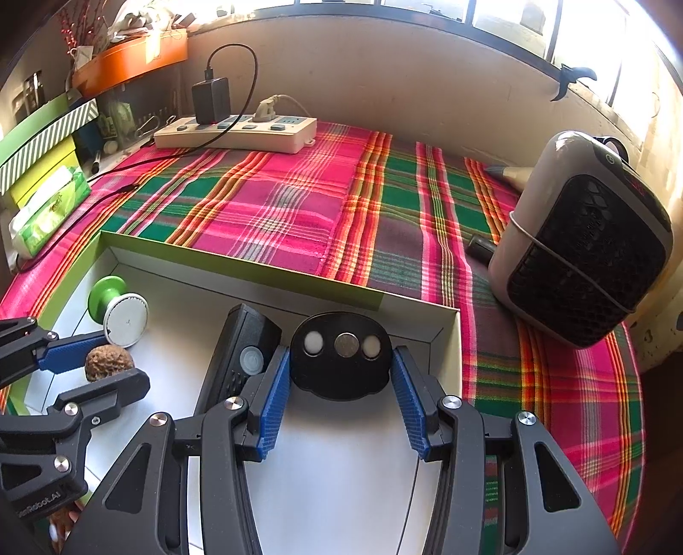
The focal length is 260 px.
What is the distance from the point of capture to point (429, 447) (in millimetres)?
64

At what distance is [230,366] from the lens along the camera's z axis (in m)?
0.097

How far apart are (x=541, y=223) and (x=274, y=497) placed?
7.47 inches

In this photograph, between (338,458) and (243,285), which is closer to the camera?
(338,458)

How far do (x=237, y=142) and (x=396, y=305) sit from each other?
0.933ft

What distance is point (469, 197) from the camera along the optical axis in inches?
10.05

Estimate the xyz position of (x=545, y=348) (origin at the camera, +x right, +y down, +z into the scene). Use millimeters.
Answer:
(148, 45, 143)

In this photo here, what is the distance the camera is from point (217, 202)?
0.671ft

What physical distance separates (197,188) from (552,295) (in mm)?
305

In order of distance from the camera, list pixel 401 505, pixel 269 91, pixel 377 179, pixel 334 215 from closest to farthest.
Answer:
1. pixel 401 505
2. pixel 334 215
3. pixel 377 179
4. pixel 269 91

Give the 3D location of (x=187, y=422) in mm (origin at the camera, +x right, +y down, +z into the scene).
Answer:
(-50, 45, 68)

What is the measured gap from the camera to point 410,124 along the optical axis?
346mm

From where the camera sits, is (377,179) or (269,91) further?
(269,91)

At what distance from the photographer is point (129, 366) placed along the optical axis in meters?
0.100

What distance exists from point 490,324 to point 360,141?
0.281m

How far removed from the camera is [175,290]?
145 millimetres

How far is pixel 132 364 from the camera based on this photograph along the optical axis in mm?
104

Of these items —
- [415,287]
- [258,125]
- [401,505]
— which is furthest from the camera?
[258,125]

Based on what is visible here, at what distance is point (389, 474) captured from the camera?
9.6 cm

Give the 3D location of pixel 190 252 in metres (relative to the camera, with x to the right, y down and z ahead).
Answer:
(-0.080, -0.018, 0.124)

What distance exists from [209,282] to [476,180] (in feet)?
1.057

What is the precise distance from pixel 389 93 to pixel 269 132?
8.20 inches

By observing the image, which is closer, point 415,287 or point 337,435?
point 337,435
